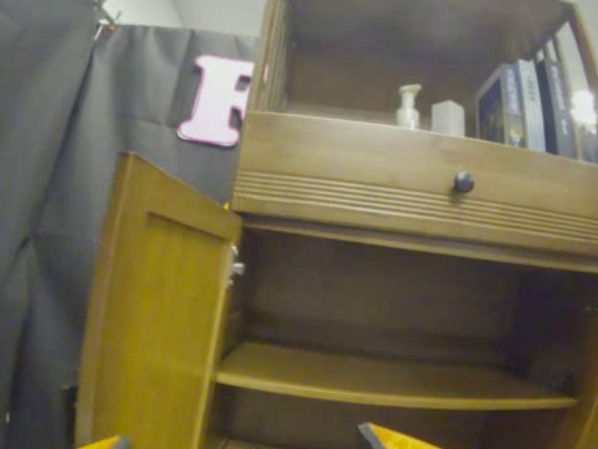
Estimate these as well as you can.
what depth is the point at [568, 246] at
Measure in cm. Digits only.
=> 32.5
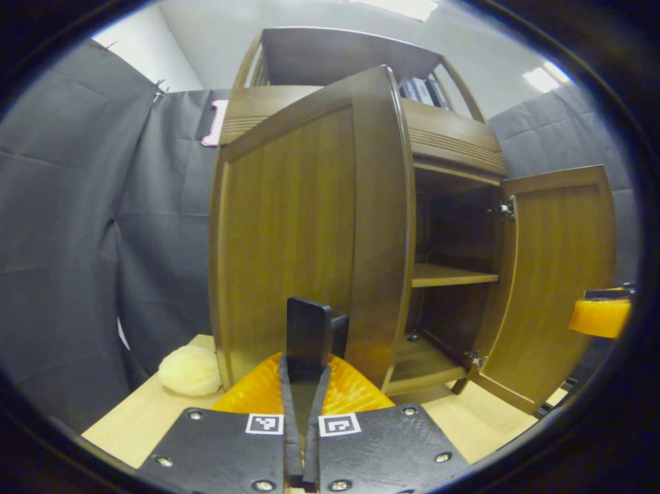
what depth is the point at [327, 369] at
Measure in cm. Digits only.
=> 9.7
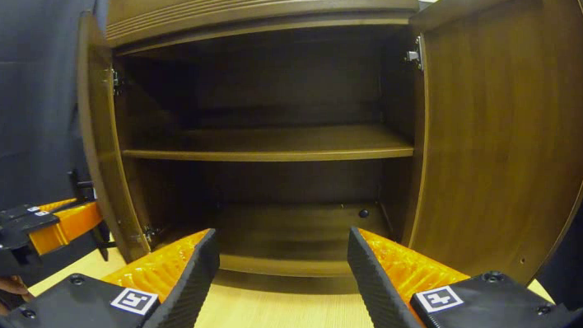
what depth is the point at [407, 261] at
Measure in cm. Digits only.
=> 11.2
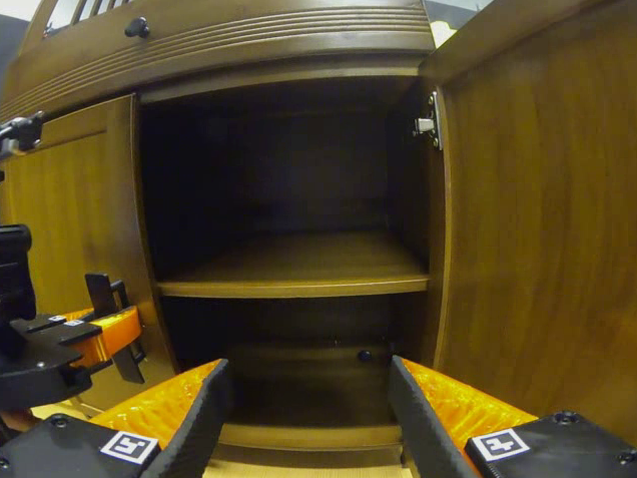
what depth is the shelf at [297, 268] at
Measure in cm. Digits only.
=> 37.0
